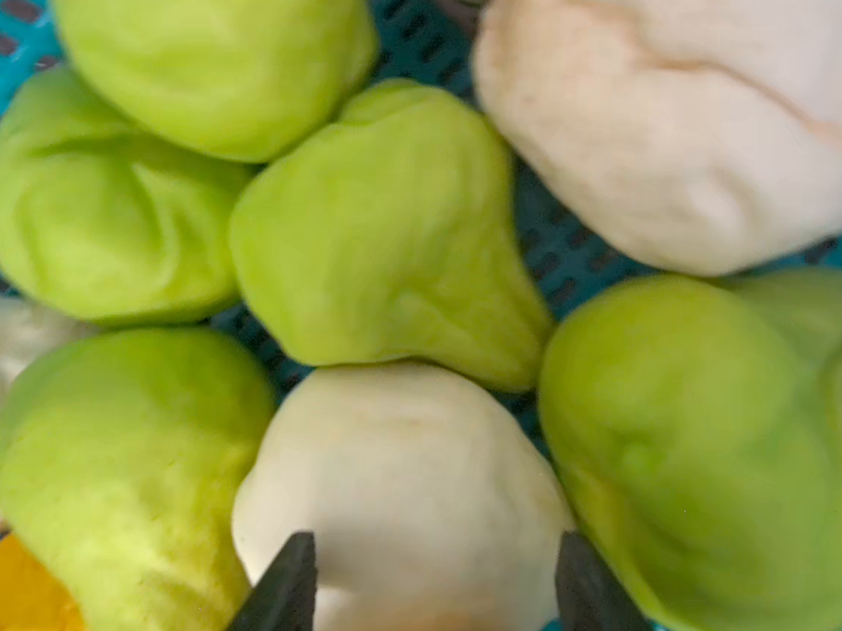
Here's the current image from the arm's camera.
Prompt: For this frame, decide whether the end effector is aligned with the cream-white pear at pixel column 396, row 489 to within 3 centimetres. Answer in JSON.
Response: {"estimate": true}

